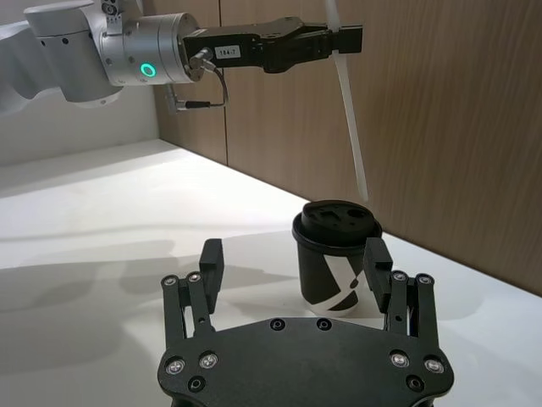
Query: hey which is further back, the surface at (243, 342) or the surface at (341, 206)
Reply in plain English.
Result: Between the surface at (243, 342) and the surface at (341, 206), the object deeper in the scene is the surface at (341, 206).
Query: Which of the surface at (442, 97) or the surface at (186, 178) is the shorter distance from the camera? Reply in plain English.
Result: Between the surface at (186, 178) and the surface at (442, 97), the nearer to the camera turns out to be the surface at (442, 97).
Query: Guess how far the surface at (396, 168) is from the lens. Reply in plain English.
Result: Looking through the camera, the surface at (396, 168) is about 47.1 cm away.
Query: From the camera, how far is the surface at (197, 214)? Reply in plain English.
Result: The surface at (197, 214) is at a depth of 57.4 cm.
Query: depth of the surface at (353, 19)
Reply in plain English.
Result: The surface at (353, 19) has a depth from the camera of 46.0 cm.
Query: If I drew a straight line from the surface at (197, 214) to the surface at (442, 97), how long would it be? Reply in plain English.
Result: The direct distance between the surface at (197, 214) and the surface at (442, 97) works out to 40.5 cm.
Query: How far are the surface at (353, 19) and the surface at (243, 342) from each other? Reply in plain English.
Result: The actual distance between the surface at (353, 19) and the surface at (243, 342) is close to 47.8 cm.
